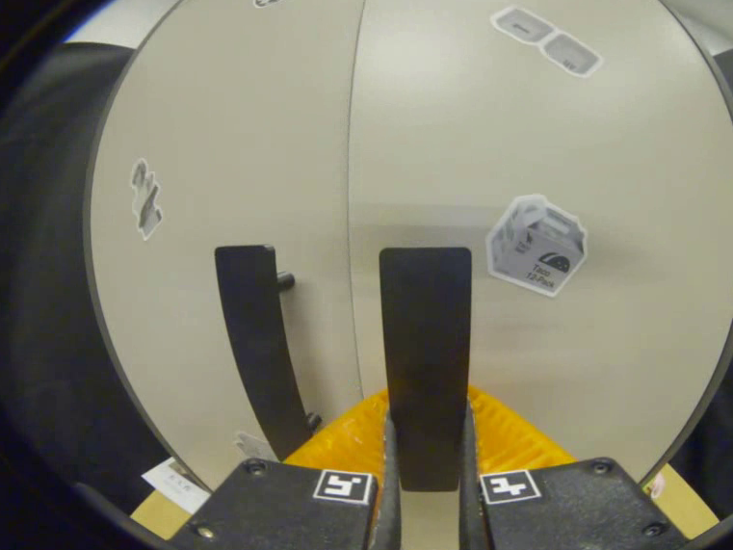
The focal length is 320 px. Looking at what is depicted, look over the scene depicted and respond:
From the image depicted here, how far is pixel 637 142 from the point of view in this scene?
95 millimetres

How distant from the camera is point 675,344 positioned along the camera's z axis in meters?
0.11

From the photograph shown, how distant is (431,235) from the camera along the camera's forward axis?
0.431ft

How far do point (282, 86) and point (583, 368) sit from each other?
23.8cm

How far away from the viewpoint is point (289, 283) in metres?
0.15

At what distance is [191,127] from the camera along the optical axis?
0.15 metres

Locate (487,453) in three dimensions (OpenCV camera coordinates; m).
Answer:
(0.035, 0.065, 0.077)

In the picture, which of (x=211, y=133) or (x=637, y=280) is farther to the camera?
(x=211, y=133)

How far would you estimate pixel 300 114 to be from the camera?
137mm

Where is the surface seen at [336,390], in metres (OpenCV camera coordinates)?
(-0.020, 0.076, 0.168)

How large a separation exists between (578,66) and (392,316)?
0.553 ft

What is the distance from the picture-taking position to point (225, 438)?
0.654ft

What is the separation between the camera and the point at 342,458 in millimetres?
85

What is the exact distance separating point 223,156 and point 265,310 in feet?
0.33

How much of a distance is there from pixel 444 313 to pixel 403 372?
3.0 centimetres

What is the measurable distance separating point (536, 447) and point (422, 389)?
0.05 metres

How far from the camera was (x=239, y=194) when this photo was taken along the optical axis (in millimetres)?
150

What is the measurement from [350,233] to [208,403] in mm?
178

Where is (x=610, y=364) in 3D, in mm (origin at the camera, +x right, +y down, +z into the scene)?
(128, 57, 121)

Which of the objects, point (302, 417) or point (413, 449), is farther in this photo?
point (302, 417)
